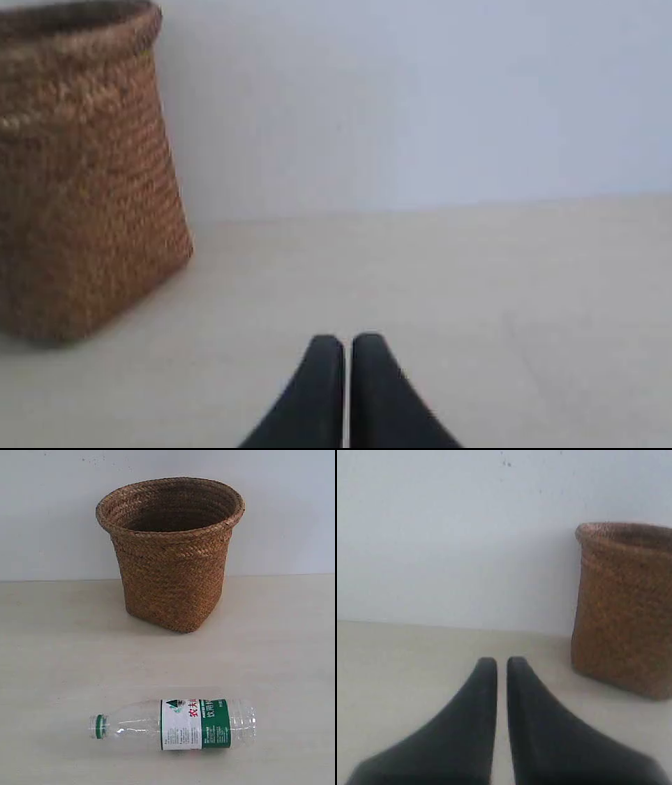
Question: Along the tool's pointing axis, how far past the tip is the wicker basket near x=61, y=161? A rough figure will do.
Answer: 0.33 metres.

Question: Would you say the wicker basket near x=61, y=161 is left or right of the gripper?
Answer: Left.

